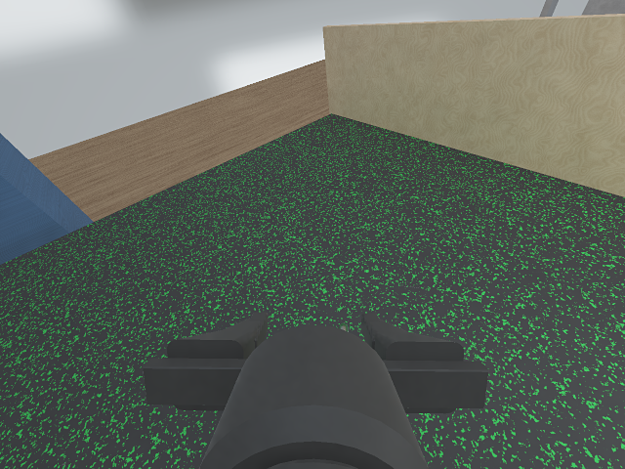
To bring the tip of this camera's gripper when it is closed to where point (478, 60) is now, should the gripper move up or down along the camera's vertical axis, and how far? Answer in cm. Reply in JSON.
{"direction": "up", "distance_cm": 41.8}

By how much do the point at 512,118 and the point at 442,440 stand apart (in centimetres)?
60.5

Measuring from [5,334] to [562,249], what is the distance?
3.102 feet

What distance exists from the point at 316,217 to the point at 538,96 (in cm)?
48.8

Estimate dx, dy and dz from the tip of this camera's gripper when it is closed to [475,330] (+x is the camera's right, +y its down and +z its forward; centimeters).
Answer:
(21.5, 7.6, 17.8)

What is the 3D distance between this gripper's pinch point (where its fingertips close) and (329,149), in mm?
670

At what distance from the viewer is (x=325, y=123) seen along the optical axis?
34.46 inches

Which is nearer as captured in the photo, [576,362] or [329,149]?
[576,362]

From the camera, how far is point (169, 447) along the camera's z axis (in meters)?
0.28

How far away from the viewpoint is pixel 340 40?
2.423 feet

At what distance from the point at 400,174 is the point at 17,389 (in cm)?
78.2

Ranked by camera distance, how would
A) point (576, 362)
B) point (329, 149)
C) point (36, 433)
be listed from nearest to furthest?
1. point (576, 362)
2. point (36, 433)
3. point (329, 149)

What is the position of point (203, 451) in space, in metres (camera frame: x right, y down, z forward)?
(-0.122, 0.244, 0.272)

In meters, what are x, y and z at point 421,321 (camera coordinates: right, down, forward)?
(0.153, 0.123, 0.340)

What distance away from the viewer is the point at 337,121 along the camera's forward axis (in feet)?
2.87

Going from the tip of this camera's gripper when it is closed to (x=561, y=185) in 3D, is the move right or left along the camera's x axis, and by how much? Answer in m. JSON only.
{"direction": "right", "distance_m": 0.505}

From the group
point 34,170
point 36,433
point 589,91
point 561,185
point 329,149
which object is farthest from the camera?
point 34,170

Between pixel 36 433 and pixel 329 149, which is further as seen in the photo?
pixel 329 149

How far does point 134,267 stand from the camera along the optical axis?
0.49m

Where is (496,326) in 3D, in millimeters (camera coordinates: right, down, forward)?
(245, 123, 323)

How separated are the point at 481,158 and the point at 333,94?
21.49 inches

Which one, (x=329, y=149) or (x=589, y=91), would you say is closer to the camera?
(x=589, y=91)

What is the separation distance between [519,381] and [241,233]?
0.49m

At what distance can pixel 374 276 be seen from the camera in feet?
1.32

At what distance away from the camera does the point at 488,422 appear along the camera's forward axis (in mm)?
258

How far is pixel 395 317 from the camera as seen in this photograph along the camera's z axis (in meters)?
0.35

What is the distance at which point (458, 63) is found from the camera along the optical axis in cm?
53.9
